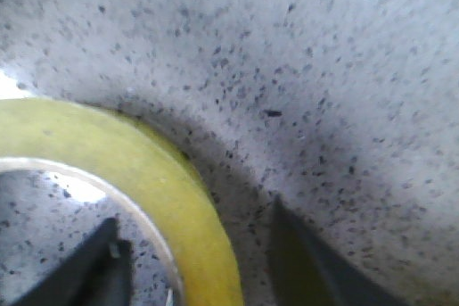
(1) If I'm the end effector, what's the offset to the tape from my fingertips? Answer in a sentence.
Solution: Reaching the tape means the fingers travel 0.9 in to the left, 1.2 in up and 0.0 in forward.
